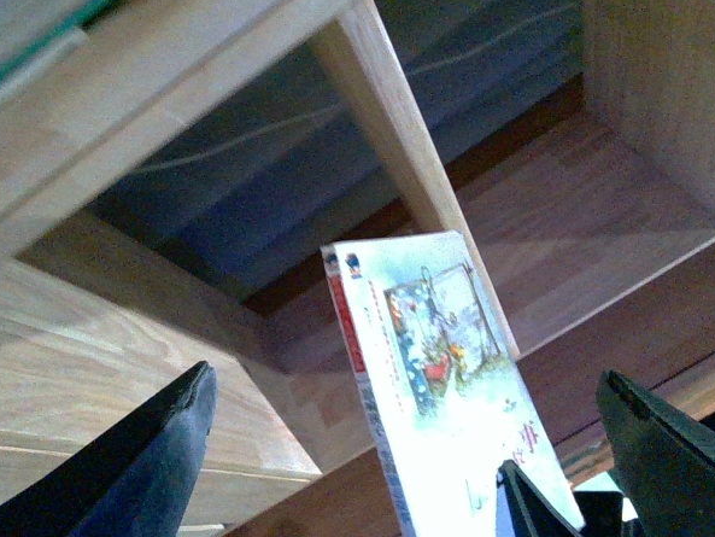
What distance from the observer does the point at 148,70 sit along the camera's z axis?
0.616 feet

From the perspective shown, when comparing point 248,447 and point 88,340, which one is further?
point 248,447

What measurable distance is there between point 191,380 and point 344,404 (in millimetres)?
685

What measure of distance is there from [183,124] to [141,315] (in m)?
0.385

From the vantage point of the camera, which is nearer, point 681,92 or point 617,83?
point 681,92

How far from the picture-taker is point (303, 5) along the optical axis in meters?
0.192

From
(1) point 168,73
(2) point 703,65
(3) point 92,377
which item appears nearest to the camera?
(1) point 168,73

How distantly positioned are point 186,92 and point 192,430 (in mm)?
155

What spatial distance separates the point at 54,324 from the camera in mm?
414

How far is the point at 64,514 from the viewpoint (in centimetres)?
6.0

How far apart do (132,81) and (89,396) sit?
0.311 metres

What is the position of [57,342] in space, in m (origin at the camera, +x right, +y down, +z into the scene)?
(-0.254, 0.062, 0.403)

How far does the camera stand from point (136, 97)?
0.630 ft

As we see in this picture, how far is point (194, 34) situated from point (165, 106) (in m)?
0.032

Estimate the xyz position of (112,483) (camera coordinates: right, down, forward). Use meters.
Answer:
(-0.034, 0.030, 0.066)

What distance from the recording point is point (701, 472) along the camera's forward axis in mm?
73

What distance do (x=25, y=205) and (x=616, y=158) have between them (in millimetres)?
761

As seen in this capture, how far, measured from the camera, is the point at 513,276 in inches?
27.87

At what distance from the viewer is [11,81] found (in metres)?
0.206

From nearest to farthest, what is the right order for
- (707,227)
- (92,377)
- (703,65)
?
(92,377)
(703,65)
(707,227)

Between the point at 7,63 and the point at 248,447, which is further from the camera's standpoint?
the point at 248,447

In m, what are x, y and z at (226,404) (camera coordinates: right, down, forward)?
(-0.161, 0.167, 0.585)

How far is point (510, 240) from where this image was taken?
28.87 inches
